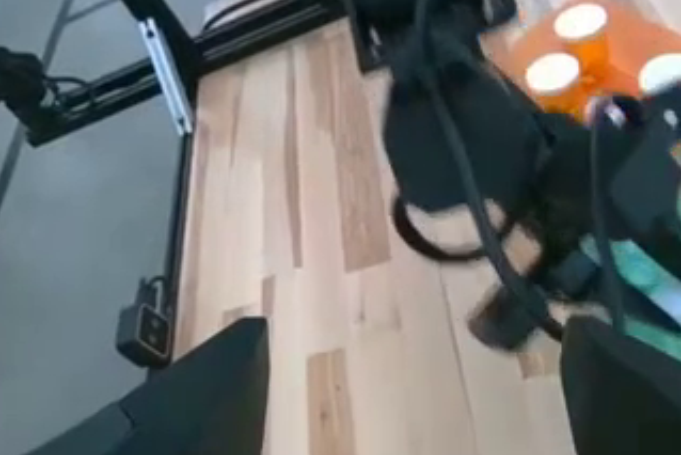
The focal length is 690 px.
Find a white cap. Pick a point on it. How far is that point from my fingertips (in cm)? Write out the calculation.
Where the fingertips would meet: pixel (411, 346), depth ≈ 10.9 cm
White cap: pixel (549, 75), depth ≈ 59.8 cm
Forward = object depth - fingertip depth = 59.8 - 10.9 = 48.9 cm
Right of the fingertips ≈ 16.8 cm
Down from the fingertips ≈ -15.2 cm
Distance = sqrt(forward^2 + right^2 + down^2) = sqrt(48.9^2 + 16.8^2 + (-15.2)^2) = 53.9 cm
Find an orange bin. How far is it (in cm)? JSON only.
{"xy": [641, 39], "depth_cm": 59.7}
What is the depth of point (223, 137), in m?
0.857
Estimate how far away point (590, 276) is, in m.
0.370
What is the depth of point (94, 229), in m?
2.352
